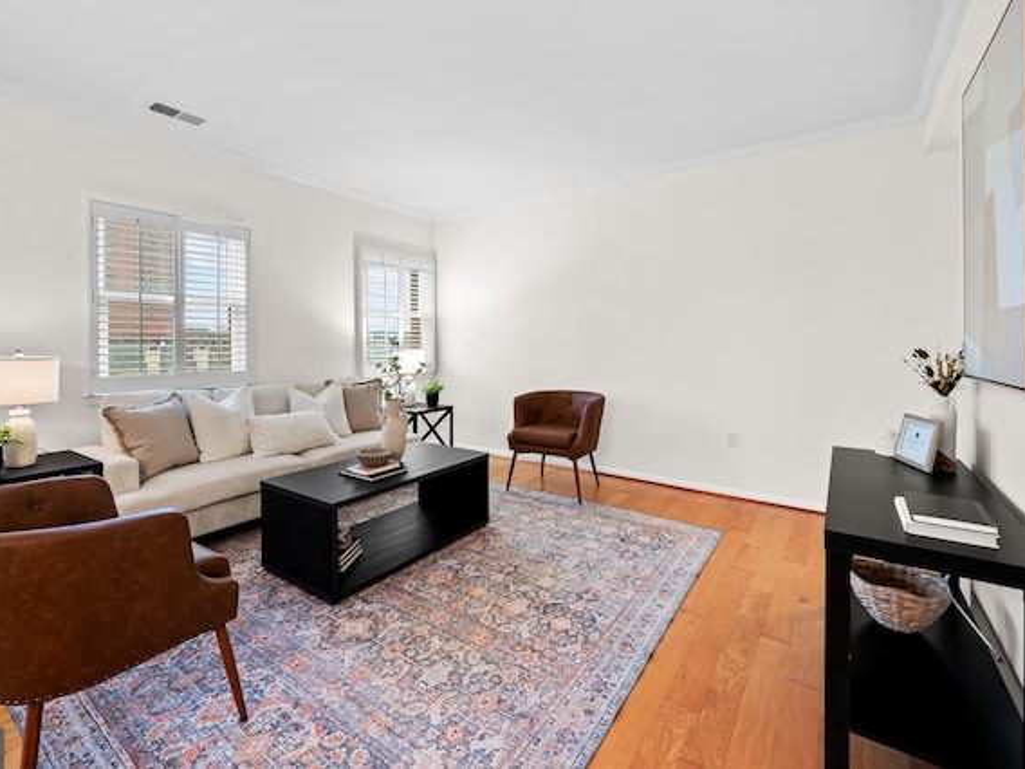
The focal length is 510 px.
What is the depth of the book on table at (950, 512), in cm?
137.3
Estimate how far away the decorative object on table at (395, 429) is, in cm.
306.2
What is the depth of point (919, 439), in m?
2.012
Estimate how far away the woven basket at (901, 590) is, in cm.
170.8
